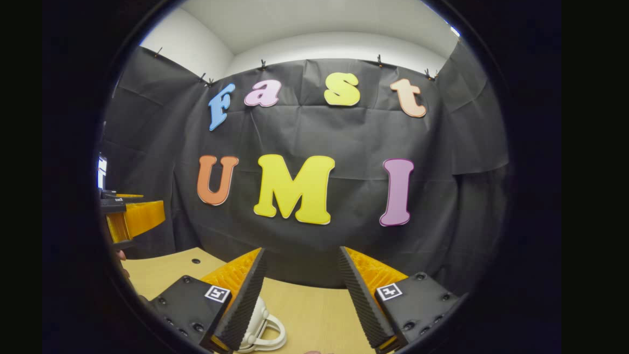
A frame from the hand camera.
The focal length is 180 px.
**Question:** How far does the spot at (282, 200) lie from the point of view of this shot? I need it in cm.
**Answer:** 82.4cm

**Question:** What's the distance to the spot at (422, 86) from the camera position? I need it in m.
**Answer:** 0.777m

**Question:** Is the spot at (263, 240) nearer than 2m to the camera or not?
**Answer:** yes

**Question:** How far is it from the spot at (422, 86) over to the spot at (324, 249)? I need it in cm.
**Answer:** 115.8cm

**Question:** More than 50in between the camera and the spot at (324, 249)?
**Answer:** no

